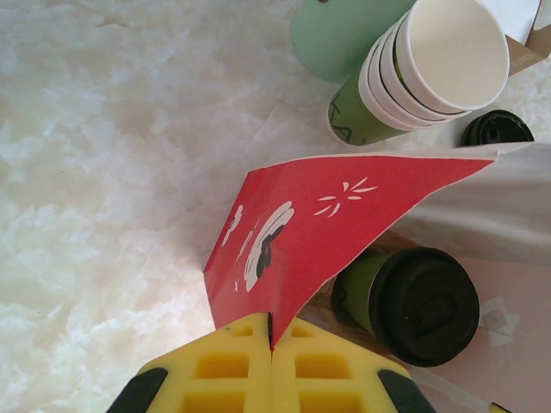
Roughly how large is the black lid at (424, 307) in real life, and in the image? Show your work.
Physical size ≈ 8.1 cm
Endpoints: (383, 265), (464, 347)
Size in the image = √((464 - 383)² + (347 - 265)²) = 115 px
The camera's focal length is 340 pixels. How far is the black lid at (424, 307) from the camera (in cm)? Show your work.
Distance from the camera = focal length · physical size / size in the image = 340 · 8.1 / 115 = 23.9 cm
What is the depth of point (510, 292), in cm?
23.8
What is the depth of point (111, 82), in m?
0.321
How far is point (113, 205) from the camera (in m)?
0.313
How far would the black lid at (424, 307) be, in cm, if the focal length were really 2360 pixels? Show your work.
Distance from the camera = focal length · physical size / size in the image = 2360 · 8.1 / 115 = 166.2 cm
